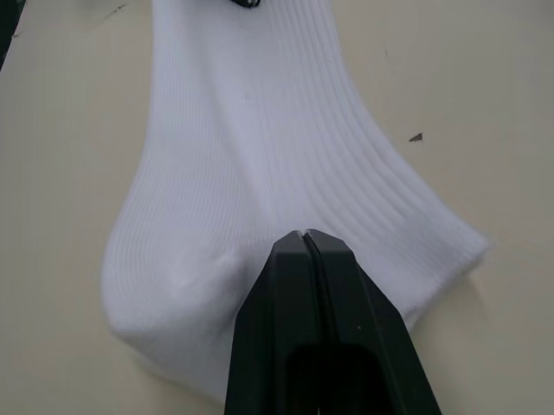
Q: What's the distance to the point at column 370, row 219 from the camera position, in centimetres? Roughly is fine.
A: approx. 10 cm
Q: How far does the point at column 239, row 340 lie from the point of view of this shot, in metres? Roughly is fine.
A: approx. 0.06 m
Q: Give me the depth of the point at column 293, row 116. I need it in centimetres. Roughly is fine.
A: approx. 12 cm
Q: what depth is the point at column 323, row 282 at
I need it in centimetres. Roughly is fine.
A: approx. 7 cm
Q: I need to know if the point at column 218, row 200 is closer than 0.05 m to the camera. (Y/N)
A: N
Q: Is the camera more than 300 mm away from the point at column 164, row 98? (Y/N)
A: N
